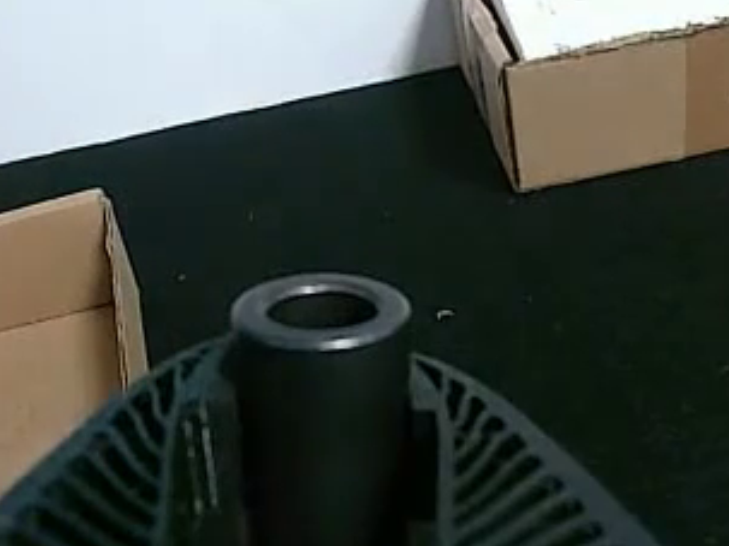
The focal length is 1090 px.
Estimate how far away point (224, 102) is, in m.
0.475
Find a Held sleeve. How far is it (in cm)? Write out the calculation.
Location: (318, 475)
Edge pixels: (244, 455), (407, 455)
Span in the image = 407 - 244 = 163 px
Real span: about 1.9 cm
Depth = focal length * real span / span in the image = 1090 * 1.9 / 163 = 12.7 cm
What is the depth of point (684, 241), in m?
0.354
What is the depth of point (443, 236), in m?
0.381
